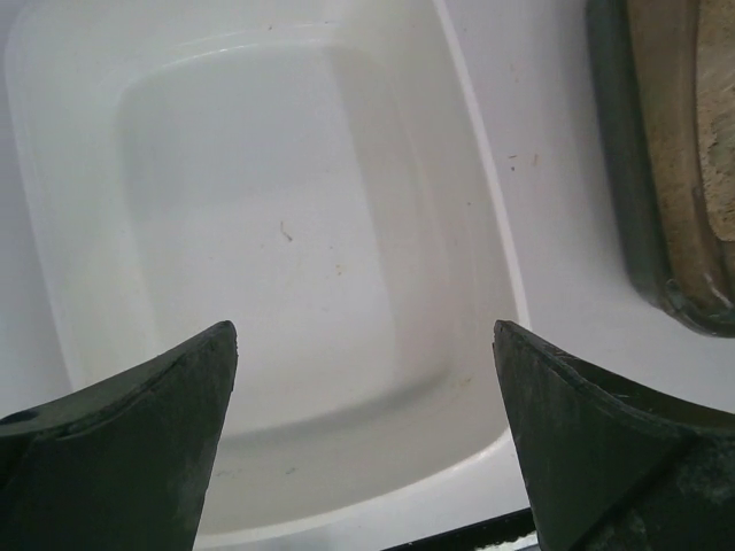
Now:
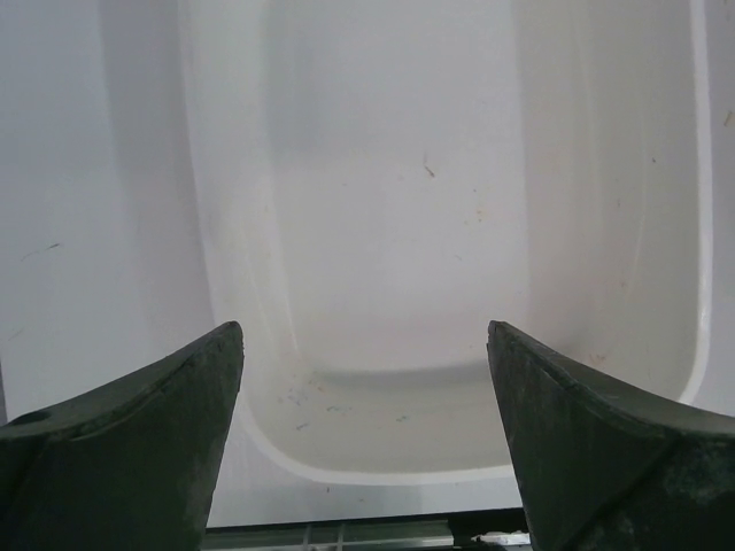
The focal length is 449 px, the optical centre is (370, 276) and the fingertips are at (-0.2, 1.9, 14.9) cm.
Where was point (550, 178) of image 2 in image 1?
[396, 230]
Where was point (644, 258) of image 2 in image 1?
[480, 287]
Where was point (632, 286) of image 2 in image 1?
[478, 312]
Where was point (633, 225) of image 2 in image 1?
[467, 260]
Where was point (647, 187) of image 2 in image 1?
[469, 226]
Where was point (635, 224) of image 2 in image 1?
[469, 259]
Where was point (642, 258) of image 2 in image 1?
[478, 288]
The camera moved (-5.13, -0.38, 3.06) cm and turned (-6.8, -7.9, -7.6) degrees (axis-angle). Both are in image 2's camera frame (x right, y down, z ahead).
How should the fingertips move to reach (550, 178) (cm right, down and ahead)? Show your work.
In image 1: (396, 230)
Lens distortion: small
With the camera's turn undone = (396, 230) rotated by (6.8, 7.9, 7.6) degrees = (470, 182)
Shift in x = 470 − 550 = -80 px
Pixels from centre = 470 − 370 = 100 px
Depth = (focal length × move right − pixels from centre × move ahead) ÷ shift = (449 × (-5.13) − 100 × 3.06) ÷ (-80) = (-2303.37 − 306) ÷ (-80) = -2609.37 ÷ (-80) = 32.6 cm
Right of the camera ≈ 13.2 cm
Down from the camera ≈ -7.2 cm
Offset = (right, down, depth) − fingertips = (13.2, -7.2, 32.6) − (-0.2, 1.9, 14.9) = (13.4, -9.1, 17.7) cm
Between the fingers? no
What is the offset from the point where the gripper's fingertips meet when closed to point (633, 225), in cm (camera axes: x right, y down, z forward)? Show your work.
In image 1: (467, 260)
Lens distortion: small
With the camera's turn undone = (467, 260) rotated by (6.8, 7.9, 7.6) degrees = (540, 222)
Shift in x = 540 − 633 = -93 px
Pixels from centre = 540 − 370 = 170 px
Depth = (focal length × move right − pixels from centre × move ahead) ÷ shift = (449 × (-5.13) − 170 × 3.06) ÷ (-93) = (-2303.37 − 520.2) ÷ (-93) = -2823.57 ÷ (-93) = 30.4 cm
Right of the camera ≈ 18.0 cm
Down from the camera ≈ -3.5 cm
Offset = (right, down, depth) − fingertips = (18.0, -3.5, 30.4) − (-0.2, 1.9, 14.9) = (18.2, -5.4, 15.5) cm
Between the fingers? no
